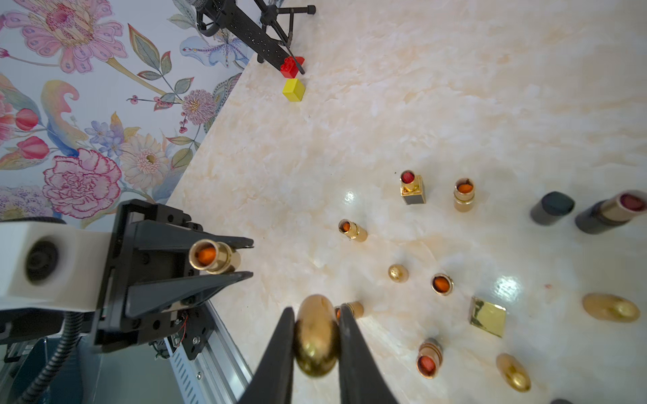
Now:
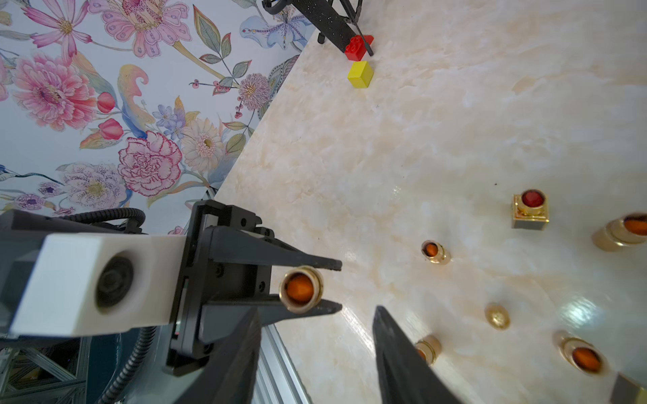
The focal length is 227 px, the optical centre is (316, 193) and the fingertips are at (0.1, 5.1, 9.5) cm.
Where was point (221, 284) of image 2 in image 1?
[149, 270]
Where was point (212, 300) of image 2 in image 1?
[138, 282]
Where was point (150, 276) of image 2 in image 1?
[75, 259]
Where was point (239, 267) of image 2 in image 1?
[166, 257]
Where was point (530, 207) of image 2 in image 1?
[407, 184]
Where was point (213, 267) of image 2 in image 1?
[139, 256]
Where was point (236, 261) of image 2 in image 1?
[161, 248]
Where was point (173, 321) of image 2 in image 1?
[100, 306]
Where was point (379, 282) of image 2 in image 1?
[315, 266]
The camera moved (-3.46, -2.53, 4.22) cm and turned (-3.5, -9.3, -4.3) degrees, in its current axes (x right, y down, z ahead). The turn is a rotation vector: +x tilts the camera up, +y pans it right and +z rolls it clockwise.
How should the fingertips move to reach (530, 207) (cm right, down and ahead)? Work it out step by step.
Match in image 1: (407, 184)
Lens distortion: small
Corrected for the turn = (407, 184) rotated by (3.5, 9.3, 4.3) degrees = (455, 178)
Parallax in x = 455 - 530 = -75 px
Pixels from centre = 455 - 316 = 139 px
Depth = (focal length · move right - pixels from centre · move ahead) / parallax = (227 · (-3.46) - 139 · 4.22) / (-75) = (-785.42 - 586.58) / (-75) = -1372 / (-75) = 18.3 cm
Right of the camera ≈ 17.4 cm
Down from the camera ≈ 1.1 cm
Offset = (right, down, depth) - fingertips = (17.4, 1.1, 18.3) - (0.1, 5.1, 9.5) = (17.3, -4.0, 8.8) cm
Is that point where the fingertips would close? no
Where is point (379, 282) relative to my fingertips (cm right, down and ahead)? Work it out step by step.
Match in image 1: (315, 266)
Lens distortion: small
Corrected for the turn = (315, 266) rotated by (3.5, 9.3, 4.3) degrees = (347, 253)
Parallax in x = 347 - 379 = -32 px
Pixels from centre = 347 - 316 = 31 px
Depth = (focal length · move right - pixels from centre · move ahead) / parallax = (227 · (-3.46) - 31 · 4.22) / (-32) = (-785.42 - 130.82) / (-32) = -916.24 / (-32) = 28.6 cm
Right of the camera ≈ 8.1 cm
Down from the camera ≈ 10.4 cm
Offset = (right, down, depth) - fingertips = (8.1, 10.4, 28.6) - (0.1, 5.1, 9.5) = (8.0, 5.3, 19.1) cm
Is that point where the fingertips would close? no
